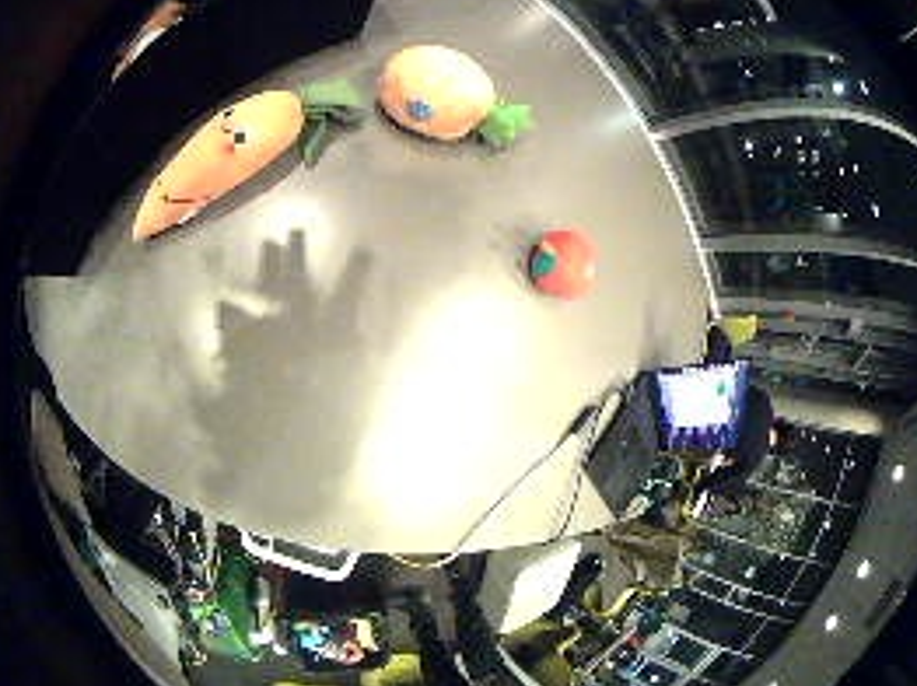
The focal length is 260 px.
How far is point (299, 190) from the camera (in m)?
0.165
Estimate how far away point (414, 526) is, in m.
0.260
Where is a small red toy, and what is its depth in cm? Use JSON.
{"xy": [561, 260], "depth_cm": 26.2}
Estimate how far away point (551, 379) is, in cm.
36.2
